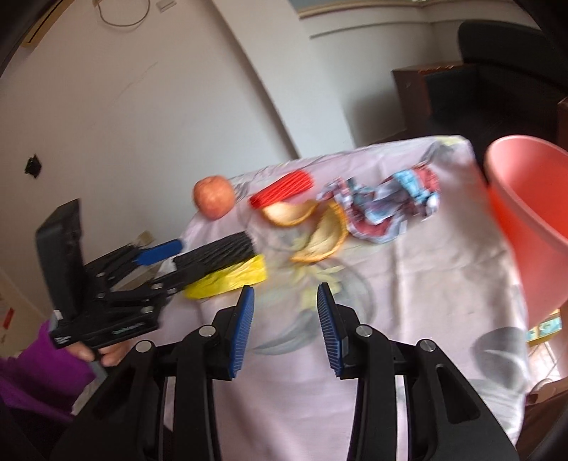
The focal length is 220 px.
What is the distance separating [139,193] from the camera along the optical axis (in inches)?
41.14

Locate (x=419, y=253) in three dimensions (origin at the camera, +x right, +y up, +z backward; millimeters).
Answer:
(125, -18, -177)

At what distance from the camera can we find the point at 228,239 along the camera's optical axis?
0.25 meters

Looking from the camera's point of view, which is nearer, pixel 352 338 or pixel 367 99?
pixel 352 338

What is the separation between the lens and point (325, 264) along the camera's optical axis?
22.1cm

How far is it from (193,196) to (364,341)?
37.9cm

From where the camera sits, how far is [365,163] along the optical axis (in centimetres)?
30.7

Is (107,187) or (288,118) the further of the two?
(107,187)

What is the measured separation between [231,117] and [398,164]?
0.88 metres

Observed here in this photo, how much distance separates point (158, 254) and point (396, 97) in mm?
1456

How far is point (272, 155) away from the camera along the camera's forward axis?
1.06 metres

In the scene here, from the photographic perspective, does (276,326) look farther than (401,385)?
Yes

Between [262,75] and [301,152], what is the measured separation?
40.6cm

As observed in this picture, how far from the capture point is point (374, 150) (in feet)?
1.01

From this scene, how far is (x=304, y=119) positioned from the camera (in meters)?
0.87

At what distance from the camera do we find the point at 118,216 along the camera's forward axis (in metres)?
1.09

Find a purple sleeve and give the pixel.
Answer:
(36,376)

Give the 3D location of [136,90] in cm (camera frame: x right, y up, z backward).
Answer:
(-72.6, 70.3, -71.0)

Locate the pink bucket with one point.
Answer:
(525, 199)
